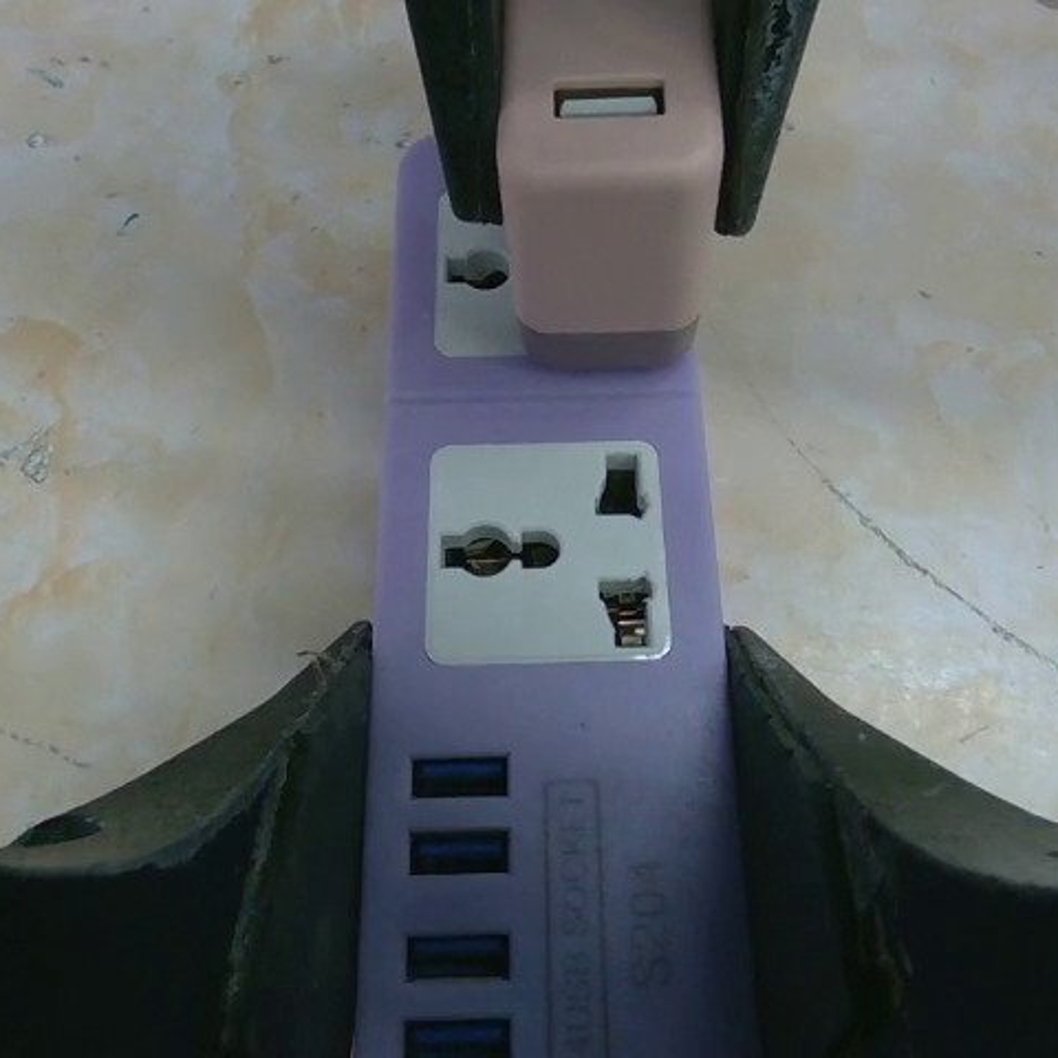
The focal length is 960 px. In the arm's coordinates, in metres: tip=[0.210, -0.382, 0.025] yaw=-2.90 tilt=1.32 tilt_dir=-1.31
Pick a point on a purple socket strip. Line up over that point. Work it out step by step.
Purple socket strip: at (556, 913)
Where the gripper would land: (555, 652)
Gap right in the image ≈ 0.002 m
Gap up in the image ≈ -0.040 m
Image right, in the arm's axes = (cos(yaw), sin(yaw)) = (cos(-2.90), sin(-2.90)) = (-0.971, -0.239)
Image up, in the arm's axes = (-sin(yaw), cos(yaw)) = (0.239, -0.971)
Move = gap right · image right + gap up · image up = 0.002 · (-0.971, -0.239) + (-0.040) · (0.239, -0.971) = (-0.012, 0.038) m
Target = tip + move = (0.210, -0.382) + (-0.012, 0.038) = (0.198, -0.344) m
Distance to move = √((-0.012)² + 0.038²) = 0.040 m
Lined up before moving (within 0.02 m)? 0.040 ≥ 0.02, so no
